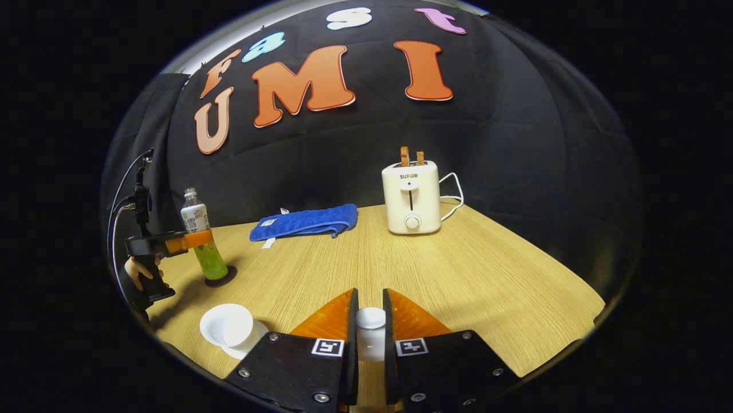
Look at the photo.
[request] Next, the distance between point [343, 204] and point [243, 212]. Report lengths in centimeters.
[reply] 44.8 centimeters
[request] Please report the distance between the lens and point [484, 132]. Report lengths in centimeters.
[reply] 44.7 centimeters
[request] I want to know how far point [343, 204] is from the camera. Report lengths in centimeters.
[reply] 62.6 centimeters
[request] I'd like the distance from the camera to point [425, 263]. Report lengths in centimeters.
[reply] 27.6 centimeters
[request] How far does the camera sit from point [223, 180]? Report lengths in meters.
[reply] 0.582 meters
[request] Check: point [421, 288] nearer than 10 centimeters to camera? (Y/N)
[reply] N
